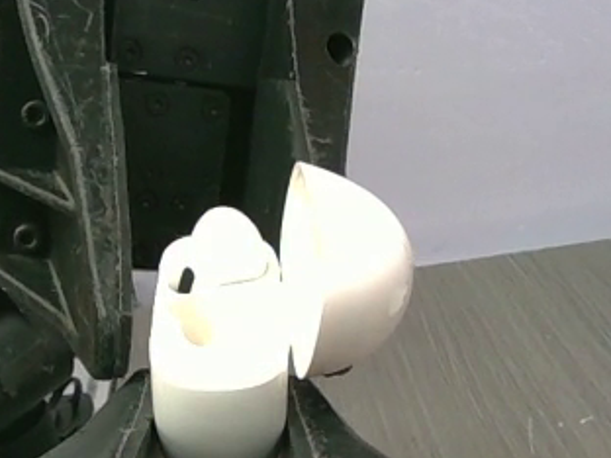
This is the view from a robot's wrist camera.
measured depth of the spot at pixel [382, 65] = 0.72 meters
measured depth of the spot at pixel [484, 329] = 0.63 meters
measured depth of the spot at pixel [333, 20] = 0.19 meters
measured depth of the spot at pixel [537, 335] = 0.62 meters
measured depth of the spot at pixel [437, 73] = 0.73 meters
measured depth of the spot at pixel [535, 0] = 0.71 meters
